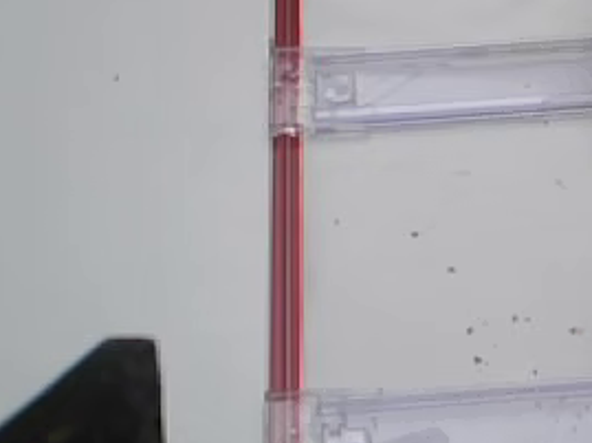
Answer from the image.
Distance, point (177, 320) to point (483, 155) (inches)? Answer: Just about 5 in.
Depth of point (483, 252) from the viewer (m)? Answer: 0.34 m, roughly.
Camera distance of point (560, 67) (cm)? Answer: Approximately 37 cm.
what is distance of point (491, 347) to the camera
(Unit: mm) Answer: Maybe 329 mm.
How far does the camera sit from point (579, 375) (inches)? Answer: Its depth is about 13 in.
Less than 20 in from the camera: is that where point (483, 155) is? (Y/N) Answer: Y
